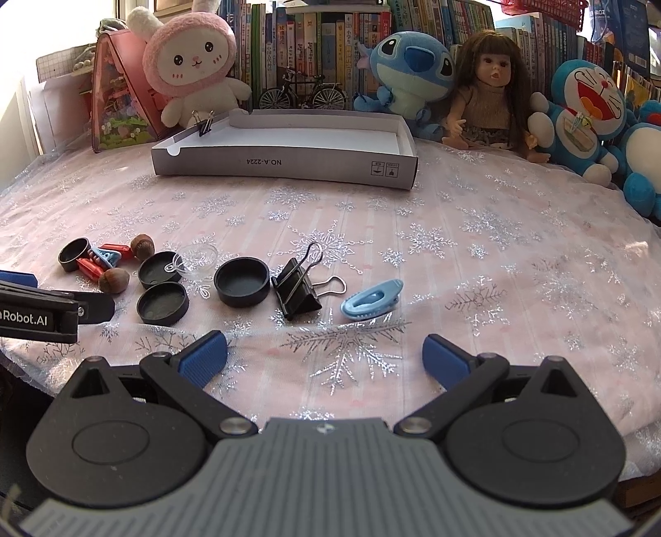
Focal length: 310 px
<question>Compute the depth of the black binder clip near (298, 287) in camera coordinates. Measure in meters.</question>
<answer>0.159</answer>
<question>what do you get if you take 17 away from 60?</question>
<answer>it's 43</answer>
<question>closer one? the toy bicycle near (304, 93) / the doll near (492, 91)</question>
<answer>doll</answer>
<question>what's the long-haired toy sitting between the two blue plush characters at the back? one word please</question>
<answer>doll</answer>
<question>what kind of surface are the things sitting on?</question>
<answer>they're on a table covered with a pale pink cloth with a silvery snowflake pattern.</answer>
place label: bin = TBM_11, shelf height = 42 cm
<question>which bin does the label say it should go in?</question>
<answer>TBM_11</answer>
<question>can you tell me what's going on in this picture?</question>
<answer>a gripper is facing a table with black caps, clips and a shallow grey box on it, with plush toys, a doll and rows of books at the back.</answer>
<question>Check the photo: how much farther is the surface at (481, 85) than the white-grey box tray near (285, 163) in meters?</question>
<answer>0.085</answer>
